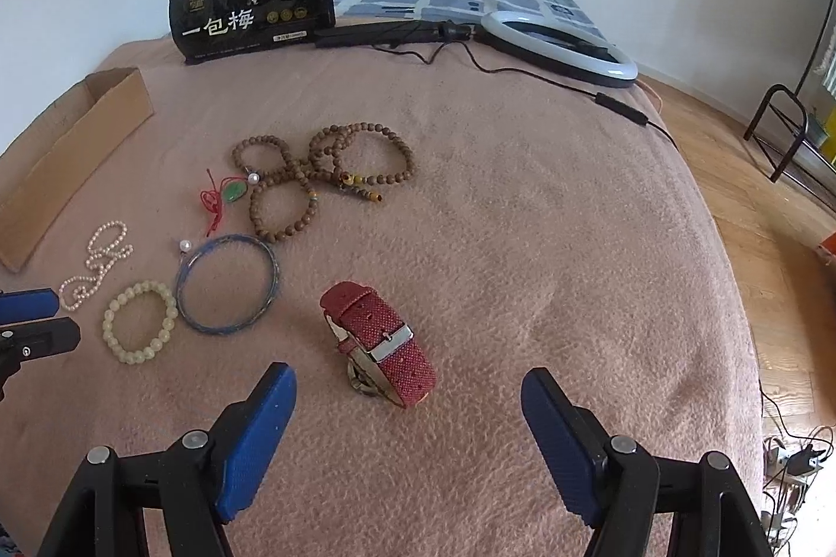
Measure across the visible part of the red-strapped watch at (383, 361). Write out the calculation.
Physical span ≈ 6.0 cm
Edges: (339, 283), (409, 406)
Span in pixels = √((409 - 339)² + (406 - 283)²) = 142 px
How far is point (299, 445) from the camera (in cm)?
15.4
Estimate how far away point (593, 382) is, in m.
0.172
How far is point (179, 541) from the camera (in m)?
0.041
